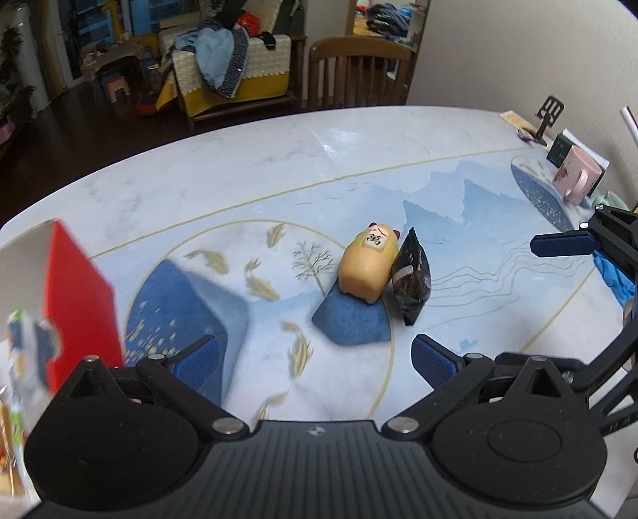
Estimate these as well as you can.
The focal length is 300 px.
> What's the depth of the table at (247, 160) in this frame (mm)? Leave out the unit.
385
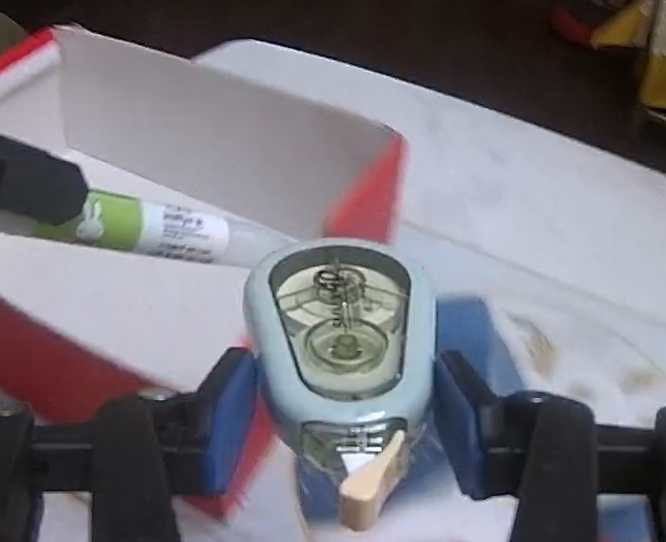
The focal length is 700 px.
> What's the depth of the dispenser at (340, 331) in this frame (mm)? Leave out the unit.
153
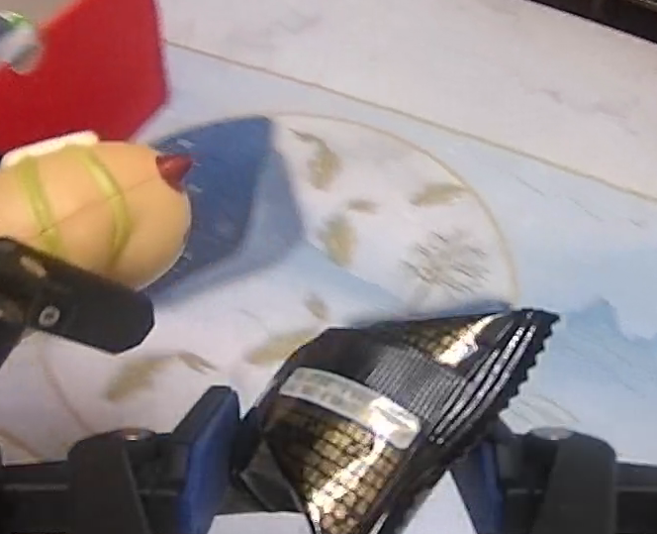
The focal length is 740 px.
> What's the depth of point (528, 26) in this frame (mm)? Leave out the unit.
536
